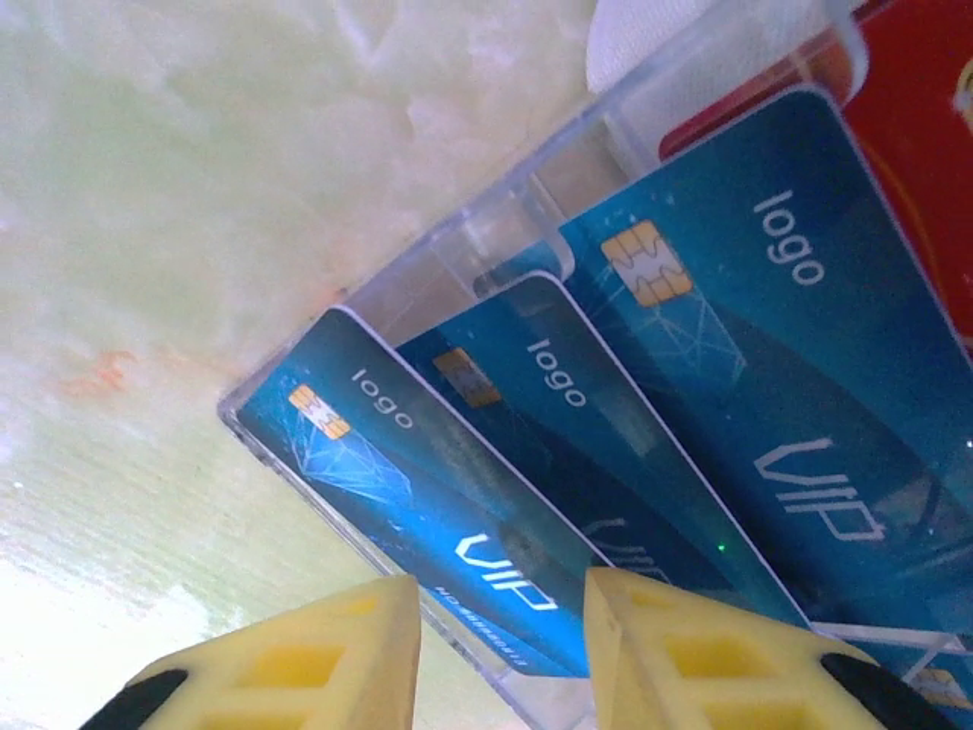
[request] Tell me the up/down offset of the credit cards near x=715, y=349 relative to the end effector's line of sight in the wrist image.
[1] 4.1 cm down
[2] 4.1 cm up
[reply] [2]
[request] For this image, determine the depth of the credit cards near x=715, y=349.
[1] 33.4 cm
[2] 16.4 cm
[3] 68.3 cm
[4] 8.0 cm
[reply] [4]
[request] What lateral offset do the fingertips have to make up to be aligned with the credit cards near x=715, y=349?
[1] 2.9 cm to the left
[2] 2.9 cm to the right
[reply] [2]
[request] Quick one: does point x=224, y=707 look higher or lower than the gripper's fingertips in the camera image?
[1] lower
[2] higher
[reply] [1]
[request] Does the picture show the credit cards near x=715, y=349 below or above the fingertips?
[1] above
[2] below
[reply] [1]
